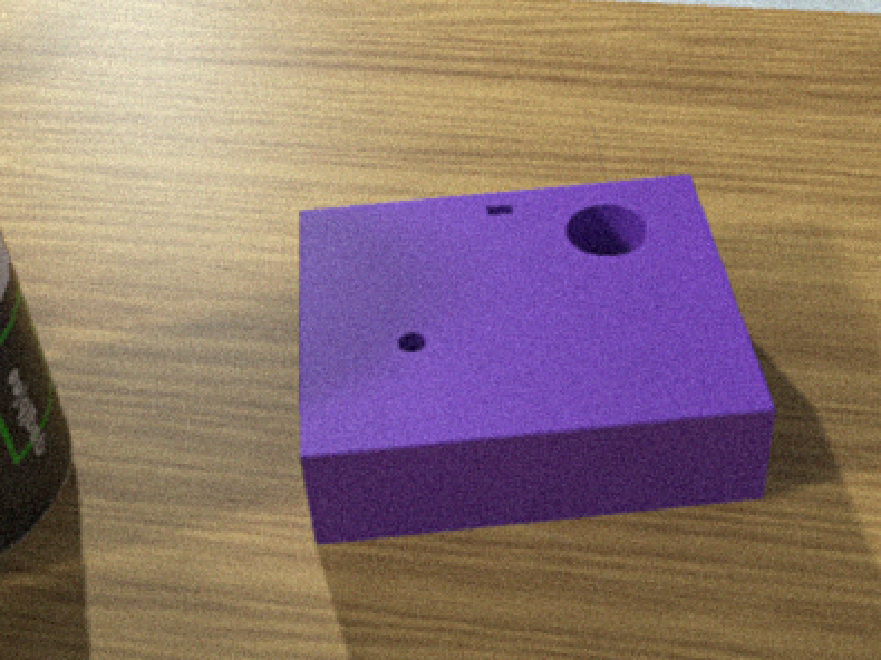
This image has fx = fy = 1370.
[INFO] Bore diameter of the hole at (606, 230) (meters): 0.02
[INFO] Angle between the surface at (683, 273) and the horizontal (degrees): 0
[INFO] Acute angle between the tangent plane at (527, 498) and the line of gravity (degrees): 0
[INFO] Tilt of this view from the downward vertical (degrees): 46
